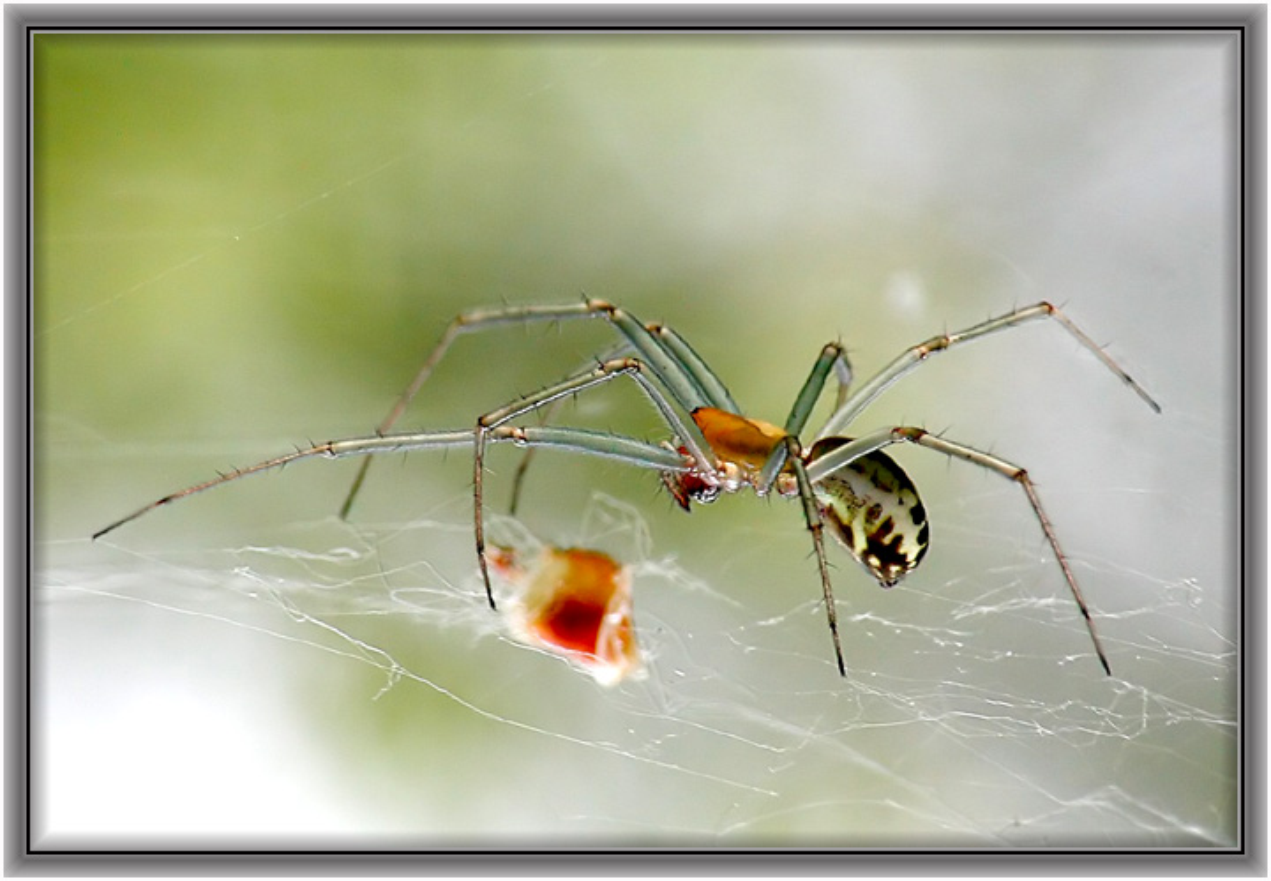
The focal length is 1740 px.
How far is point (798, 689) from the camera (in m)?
0.04
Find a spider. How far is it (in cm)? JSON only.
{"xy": [721, 442], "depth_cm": 4.2}
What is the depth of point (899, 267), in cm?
5.5
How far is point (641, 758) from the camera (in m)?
0.04
